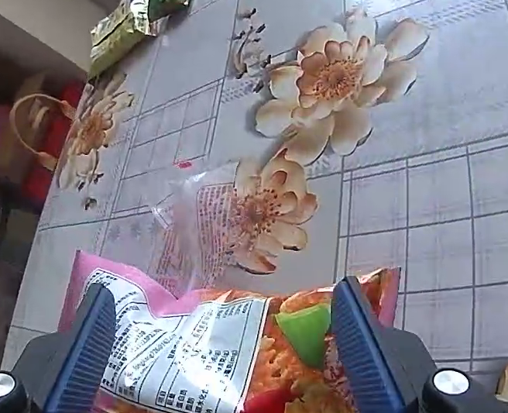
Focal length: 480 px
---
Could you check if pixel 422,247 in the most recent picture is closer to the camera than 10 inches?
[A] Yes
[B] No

A

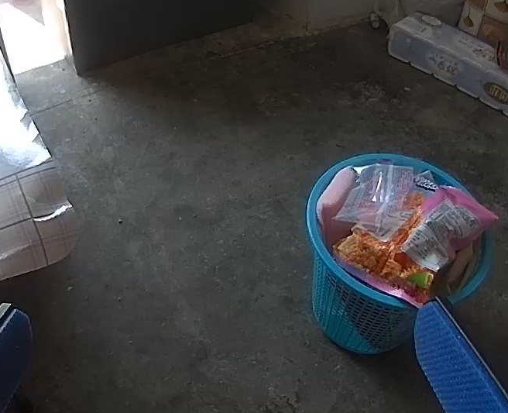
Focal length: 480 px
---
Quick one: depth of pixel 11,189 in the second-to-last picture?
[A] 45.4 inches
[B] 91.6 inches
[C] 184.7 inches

A

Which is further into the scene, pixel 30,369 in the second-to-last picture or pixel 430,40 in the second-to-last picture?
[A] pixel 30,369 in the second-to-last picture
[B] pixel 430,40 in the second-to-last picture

B

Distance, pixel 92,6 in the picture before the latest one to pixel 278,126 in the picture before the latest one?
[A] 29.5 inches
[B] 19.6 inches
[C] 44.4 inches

C

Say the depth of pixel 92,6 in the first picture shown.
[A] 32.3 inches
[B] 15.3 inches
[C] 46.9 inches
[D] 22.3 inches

C

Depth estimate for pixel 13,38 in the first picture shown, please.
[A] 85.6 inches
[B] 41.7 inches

B

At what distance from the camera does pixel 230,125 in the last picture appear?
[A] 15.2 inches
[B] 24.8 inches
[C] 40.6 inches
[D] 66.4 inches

C

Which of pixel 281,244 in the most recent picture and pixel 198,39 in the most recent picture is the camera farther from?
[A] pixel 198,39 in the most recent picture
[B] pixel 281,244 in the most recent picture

A

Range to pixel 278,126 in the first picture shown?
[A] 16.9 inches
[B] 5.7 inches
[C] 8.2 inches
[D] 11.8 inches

D

